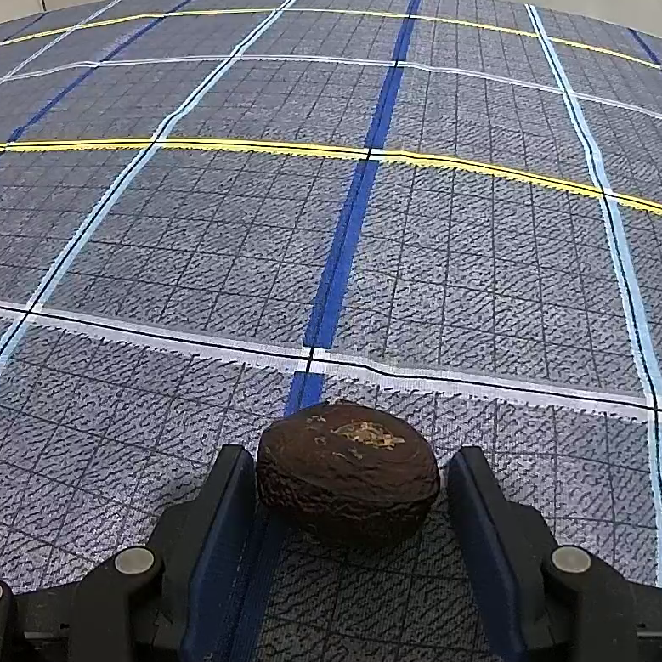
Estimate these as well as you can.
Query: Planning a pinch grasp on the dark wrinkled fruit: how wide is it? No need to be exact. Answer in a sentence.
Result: The width across the dark wrinkled fruit works out to 4 centimetres.
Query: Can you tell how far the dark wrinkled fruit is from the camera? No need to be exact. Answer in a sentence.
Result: Measured from the camera, the dark wrinkled fruit is 10 centimetres away.
